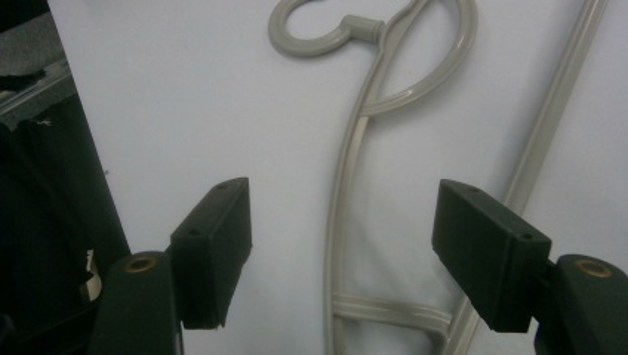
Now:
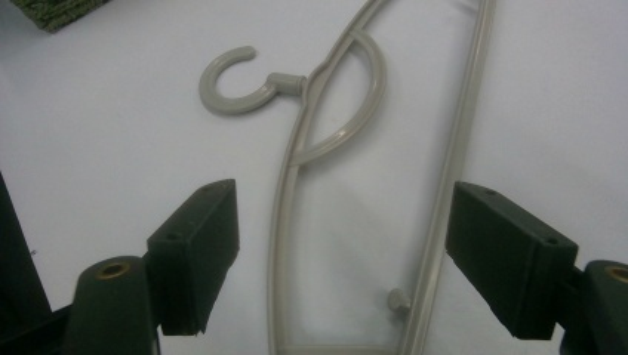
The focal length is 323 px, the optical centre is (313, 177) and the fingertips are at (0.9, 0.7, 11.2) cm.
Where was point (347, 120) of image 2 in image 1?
[422, 76]
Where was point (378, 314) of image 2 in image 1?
[434, 276]
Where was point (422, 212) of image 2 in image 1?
[498, 179]
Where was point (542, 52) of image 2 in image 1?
out of view
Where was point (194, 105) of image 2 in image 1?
[262, 42]
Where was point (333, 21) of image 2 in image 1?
out of view
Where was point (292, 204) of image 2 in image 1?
[357, 155]
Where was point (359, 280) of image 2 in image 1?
[417, 241]
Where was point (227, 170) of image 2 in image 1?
[291, 115]
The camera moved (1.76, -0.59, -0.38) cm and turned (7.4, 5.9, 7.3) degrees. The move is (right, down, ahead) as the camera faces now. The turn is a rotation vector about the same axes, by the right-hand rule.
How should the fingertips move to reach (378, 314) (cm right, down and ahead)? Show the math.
Same point in image 1: (434, 276)
Lens distortion: small
Corrected for the turn = (434, 276) rotated by (-7.4, -5.9, -7.3) degrees = (416, 305)
Parallax in x = 416 - 378 = 38 px
Pixels from centre = 416 - 313 = 103 px
Depth = (focal length * move right - pixels from centre * move ahead) / parallax = (323 * 1.76 - 103 * (-0.38)) / 38 = (568.48 - (-39.14)) / 38 = 607.62 / 38 = 16.0 cm
Right of the camera = (x - centre x) * depth / focal length = (378 - 313) * 16.0 / 323 = 3.2 cm
Down from the camera = (y - centre y) * depth / focal length = (314 - 177) * 16.0 / 323 = 6.8 cm
Offset = (right, down, depth) - fingertips = (3.2, 6.8, 16.0) - (0.9, 0.7, 11.2) = (2.3, 6.1, 4.8) cm
If I closed now, would that point be between the fingertips? no
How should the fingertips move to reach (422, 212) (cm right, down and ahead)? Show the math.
Same point in image 1: (498, 179)
Lens distortion: small
Corrected for the turn = (498, 179) rotated by (-7.4, -5.9, -7.3) degrees = (458, 199)
Parallax in x = 458 - 422 = 36 px
Pixels from centre = 458 - 313 = 145 px
Depth = (focal length * move right - pixels from centre * move ahead) / parallax = (323 * 1.76 - 145 * (-0.38)) / 36 = (568.48 - (-55.1)) / 36 = 623.58 / 36 = 17.3 cm
Right of the camera = (x - centre x) * depth / focal length = (422 - 313) * 17.3 / 323 = 5.8 cm
Down from the camera = (y - centre y) * depth / focal length = (212 - 177) * 17.3 / 323 = 1.9 cm
Offset = (right, down, depth) - fingertips = (5.8, 1.9, 17.3) - (0.9, 0.7, 11.2) = (4.9, 1.2, 6.1) cm
If I closed now, would that point be between the fingertips? no
